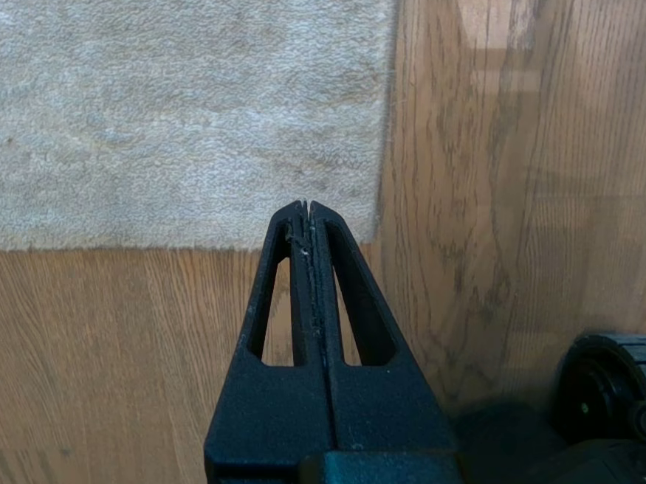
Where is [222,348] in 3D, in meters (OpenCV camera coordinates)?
(-0.115, 0.122, 0.529)

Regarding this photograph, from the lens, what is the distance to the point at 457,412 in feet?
1.909

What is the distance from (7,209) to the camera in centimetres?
43.5

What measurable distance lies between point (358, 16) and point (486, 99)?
0.137 metres

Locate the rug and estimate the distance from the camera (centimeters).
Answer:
(87, 104), 40.0 centimeters

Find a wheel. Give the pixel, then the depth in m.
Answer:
(641, 392), 0.454 m

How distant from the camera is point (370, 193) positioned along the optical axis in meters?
0.452

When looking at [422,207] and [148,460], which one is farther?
[148,460]

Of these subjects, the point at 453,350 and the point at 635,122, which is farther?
the point at 453,350

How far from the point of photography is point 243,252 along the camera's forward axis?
0.481m

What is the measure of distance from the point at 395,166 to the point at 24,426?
0.552 m

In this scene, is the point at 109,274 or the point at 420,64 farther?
the point at 109,274

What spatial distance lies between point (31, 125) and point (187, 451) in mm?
429

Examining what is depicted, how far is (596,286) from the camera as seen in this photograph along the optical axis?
1.724 ft

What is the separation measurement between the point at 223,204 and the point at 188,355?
197mm

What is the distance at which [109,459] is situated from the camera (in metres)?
0.587

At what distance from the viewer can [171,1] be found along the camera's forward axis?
375 mm

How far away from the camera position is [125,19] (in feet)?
1.235

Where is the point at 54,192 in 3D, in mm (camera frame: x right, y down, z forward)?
(-261, -48, 431)
